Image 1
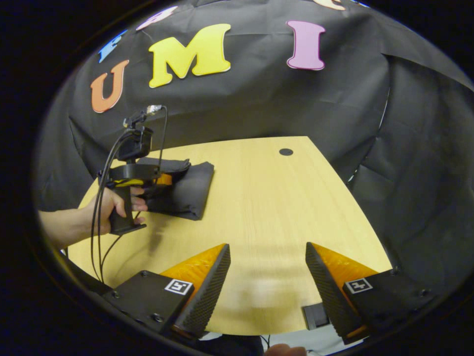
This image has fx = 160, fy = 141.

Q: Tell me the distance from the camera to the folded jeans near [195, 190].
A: Approximately 43.1 cm.
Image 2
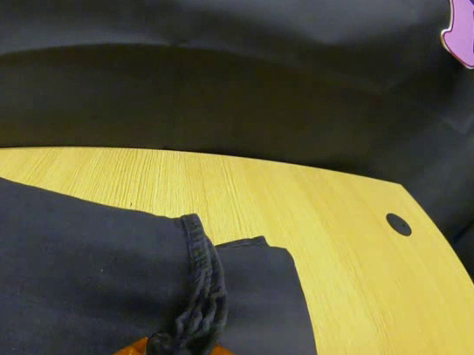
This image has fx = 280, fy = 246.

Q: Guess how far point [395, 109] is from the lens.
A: Roughly 42.4 cm.
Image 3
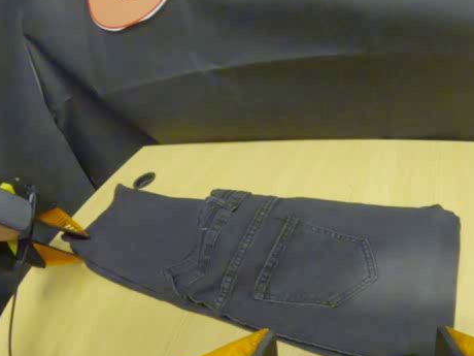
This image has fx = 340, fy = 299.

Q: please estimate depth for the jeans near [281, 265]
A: 33.5 cm.
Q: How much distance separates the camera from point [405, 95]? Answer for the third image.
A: Depth: 46.8 cm.
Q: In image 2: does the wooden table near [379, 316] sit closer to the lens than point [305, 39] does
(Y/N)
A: Y
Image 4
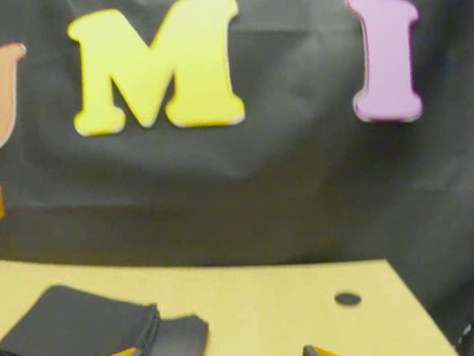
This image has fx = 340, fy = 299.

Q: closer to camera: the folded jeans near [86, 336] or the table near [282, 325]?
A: The folded jeans are in front.
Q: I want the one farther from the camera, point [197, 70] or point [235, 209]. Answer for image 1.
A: That would be point [197, 70].
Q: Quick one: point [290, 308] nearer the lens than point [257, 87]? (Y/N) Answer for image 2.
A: Y
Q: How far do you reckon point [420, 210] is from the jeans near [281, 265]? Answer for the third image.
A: It's about 17.5 cm.
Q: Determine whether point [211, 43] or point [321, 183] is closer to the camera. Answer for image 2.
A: The closer one is point [211, 43].
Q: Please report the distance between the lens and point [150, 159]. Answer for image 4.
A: 64.6 cm from the camera.
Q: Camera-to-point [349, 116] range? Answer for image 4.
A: Roughly 61.2 cm from the viewpoint.
